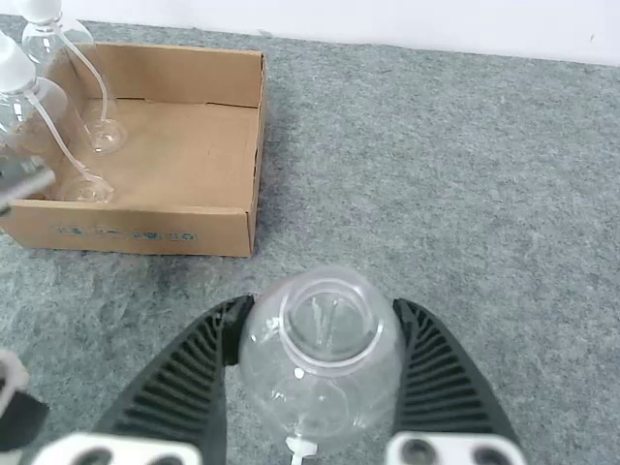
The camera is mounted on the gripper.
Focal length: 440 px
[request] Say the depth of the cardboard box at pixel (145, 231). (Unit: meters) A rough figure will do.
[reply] 0.27 m
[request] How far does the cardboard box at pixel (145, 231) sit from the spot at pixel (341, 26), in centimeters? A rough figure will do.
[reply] 28 cm
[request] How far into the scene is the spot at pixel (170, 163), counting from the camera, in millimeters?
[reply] 339 mm
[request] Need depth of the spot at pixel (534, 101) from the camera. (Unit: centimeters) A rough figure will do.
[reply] 41 cm
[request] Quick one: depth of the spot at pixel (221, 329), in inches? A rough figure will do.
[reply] 4 in
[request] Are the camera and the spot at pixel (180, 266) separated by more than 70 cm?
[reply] no
